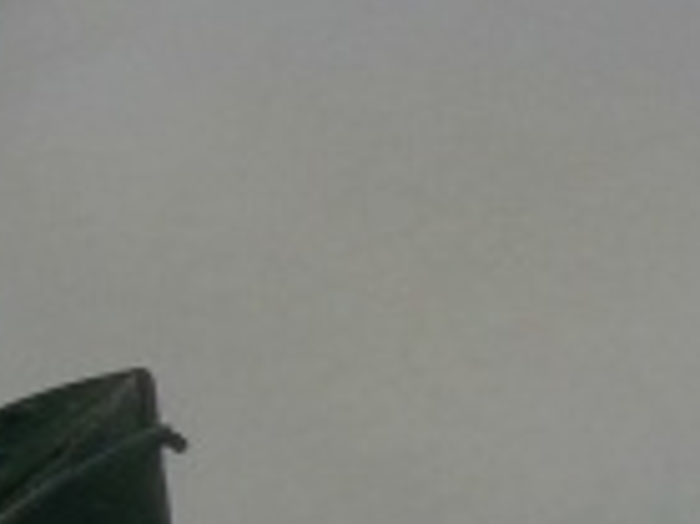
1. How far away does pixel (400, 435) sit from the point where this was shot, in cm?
About 19.5 cm.
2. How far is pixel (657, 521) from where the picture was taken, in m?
About 0.172 m.
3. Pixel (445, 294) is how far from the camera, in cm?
About 22.4 cm.
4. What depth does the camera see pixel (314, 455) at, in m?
About 0.193 m.
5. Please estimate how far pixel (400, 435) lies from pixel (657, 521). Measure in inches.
About 1.9 in.
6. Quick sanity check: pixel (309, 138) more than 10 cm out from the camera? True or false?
True.
